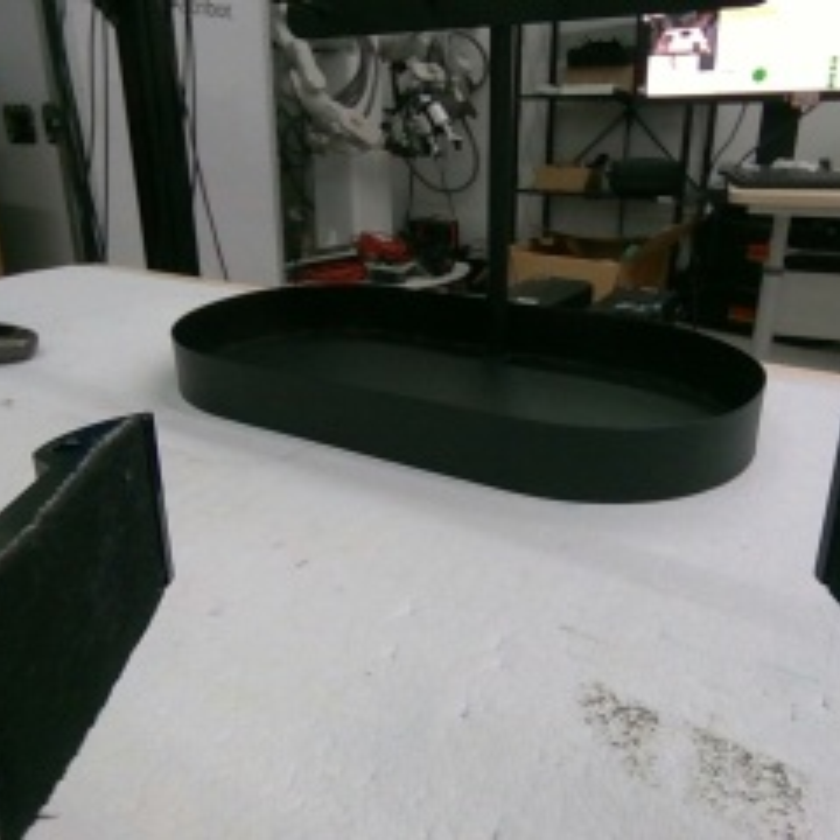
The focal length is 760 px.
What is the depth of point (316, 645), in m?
0.21
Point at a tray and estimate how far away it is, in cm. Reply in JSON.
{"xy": [589, 407], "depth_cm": 36.6}
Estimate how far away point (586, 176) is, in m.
3.08
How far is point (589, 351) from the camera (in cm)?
41.2
